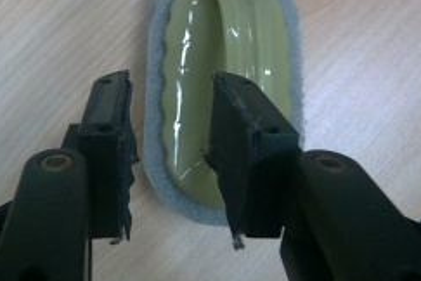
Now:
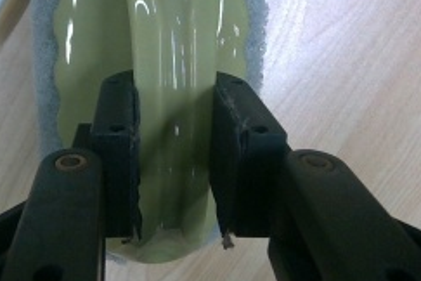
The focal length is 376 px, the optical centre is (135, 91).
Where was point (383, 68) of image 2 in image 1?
[350, 58]
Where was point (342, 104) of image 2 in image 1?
[310, 81]
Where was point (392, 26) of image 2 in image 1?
[360, 26]
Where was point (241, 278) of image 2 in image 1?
[191, 226]
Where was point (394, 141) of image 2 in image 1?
[355, 126]
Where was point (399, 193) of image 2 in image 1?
hidden
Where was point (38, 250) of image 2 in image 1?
on the gripper
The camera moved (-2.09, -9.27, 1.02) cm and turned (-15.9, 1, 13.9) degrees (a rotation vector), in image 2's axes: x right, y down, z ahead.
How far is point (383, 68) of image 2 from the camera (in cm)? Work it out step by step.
In image 1: (350, 58)
Lens distortion: small
With the camera's turn undone = (350, 58) rotated by (15.9, -1, -13.9) degrees = (331, -107)
Disparity in y = -107 - 68 = -175 px
Pixels from centre = -107 - 91 = -198 px
Depth = (focal length * move down - pixels from centre * move ahead) / disparity = (376 * (-9.27) - (-198) * 1.02) / (-175) = (-3485.52 - (-201.96)) / (-175) = -3283.56 / (-175) = 18.8 cm
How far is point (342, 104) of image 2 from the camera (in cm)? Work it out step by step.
In image 1: (310, 81)
Lens distortion: small
With the camera's turn undone = (310, 81) rotated by (15.9, -1, -13.9) degrees = (292, -70)
Disparity in y = -70 - 104 = -174 px
Pixels from centre = -70 - 91 = -161 px
Depth = (focal length * move down - pixels from centre * move ahead) / disparity = (376 * (-9.27) - (-161) * 1.02) / (-174) = (-3485.52 - (-164.22)) / (-174) = -3321.3 / (-174) = 19.1 cm
